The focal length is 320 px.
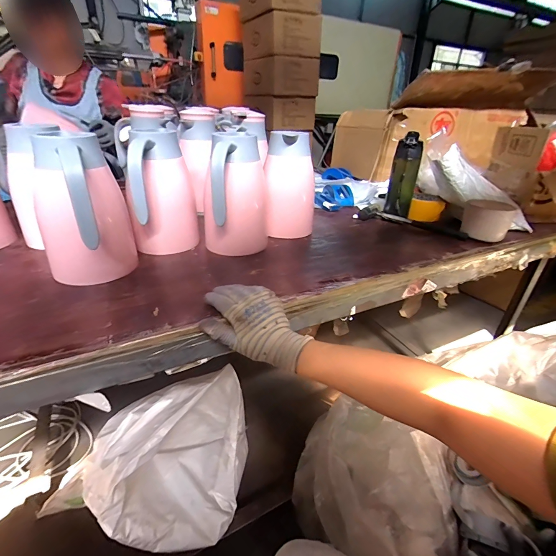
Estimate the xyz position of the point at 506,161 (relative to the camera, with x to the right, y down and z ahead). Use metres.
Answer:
(0.692, -0.353, 0.968)

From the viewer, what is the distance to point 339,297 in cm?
55.8

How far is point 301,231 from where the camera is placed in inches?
31.01

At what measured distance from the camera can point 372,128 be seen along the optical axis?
115.7 cm

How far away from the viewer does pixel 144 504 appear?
66.5 centimetres

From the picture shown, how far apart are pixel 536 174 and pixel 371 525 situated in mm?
993

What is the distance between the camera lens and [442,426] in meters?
0.326

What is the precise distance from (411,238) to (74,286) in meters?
0.753

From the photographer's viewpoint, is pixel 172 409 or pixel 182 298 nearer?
pixel 182 298

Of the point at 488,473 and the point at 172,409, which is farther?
the point at 172,409

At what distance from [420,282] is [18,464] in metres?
1.245

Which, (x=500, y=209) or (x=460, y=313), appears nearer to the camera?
(x=500, y=209)

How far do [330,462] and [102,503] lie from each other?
0.461 metres

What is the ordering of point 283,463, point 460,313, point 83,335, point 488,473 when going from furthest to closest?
point 460,313 → point 283,463 → point 83,335 → point 488,473

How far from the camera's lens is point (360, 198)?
3.539 ft

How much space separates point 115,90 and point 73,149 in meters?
1.129

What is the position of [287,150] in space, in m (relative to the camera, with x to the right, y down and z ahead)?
(0.020, -0.277, 0.693)

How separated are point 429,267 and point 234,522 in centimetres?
74.9

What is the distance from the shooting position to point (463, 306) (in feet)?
5.822

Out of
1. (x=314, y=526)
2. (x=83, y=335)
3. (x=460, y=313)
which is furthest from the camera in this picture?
(x=460, y=313)

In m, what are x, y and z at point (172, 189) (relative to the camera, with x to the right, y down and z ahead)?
(-0.206, -0.174, 0.624)

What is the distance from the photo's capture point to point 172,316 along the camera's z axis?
47.0 centimetres

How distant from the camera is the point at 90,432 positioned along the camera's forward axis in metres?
1.069
